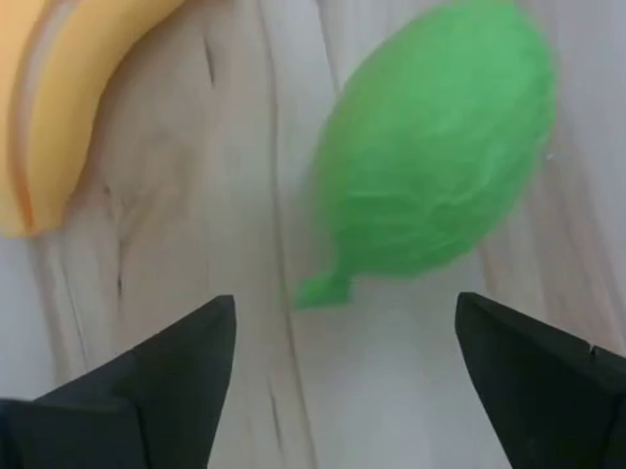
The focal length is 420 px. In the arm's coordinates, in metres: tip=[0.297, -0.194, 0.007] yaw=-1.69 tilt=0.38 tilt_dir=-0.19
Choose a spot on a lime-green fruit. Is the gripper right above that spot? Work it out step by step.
Lime-green fruit: pixel (437, 130)
Where the gripper would land: (341, 299)
Error right in the image ≈ 0.016 m
Error up in the image ≈ 0.040 m
Image right, in the arm's axes = (cos(yaw), sin(yaw)) = (cos(-1.69), sin(-1.69)) = (-0.119, -0.993)
Image up, in the arm's axes = (-sin(yaw), cos(yaw)) = (0.993, -0.119)
Move = error right × image right + error up × image up = 0.016 × (-0.119, -0.993) + 0.040 × (0.993, -0.119) = (0.038, -0.021) m
Target = tip + move = (0.297, -0.194) + (0.038, -0.021) = (0.335, -0.215) m
Length of the move = √(0.038² + (-0.021)²) = 0.043 m
Lined up (within 0.02 m)? 0.043 ≥ 0.02, so no
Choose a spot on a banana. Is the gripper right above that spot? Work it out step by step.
Banana: pixel (28, 54)
Where the gripper would land: (341, 299)
Error right in the image ≈ -0.075 m
Error up in the image ≈ 0.060 m
Image right, in the arm's axes = (cos(yaw), sin(yaw)) = (cos(-1.69), sin(-1.69)) = (-0.119, -0.993)
Image up, in the arm's axes = (-sin(yaw), cos(yaw)) = (0.993, -0.119)
Move = error right × image right + error up × image up = -0.075 × (-0.119, -0.993) + 0.060 × (0.993, -0.119) = (0.069, 0.067) m
Target = tip + move = (0.297, -0.194) + (0.069, 0.067) = (0.366, -0.127) m
Length of the move = √(0.069² + 0.067²) = 0.096 m
Lined up (within 0.02 m)? 0.096 ≥ 0.02, so no
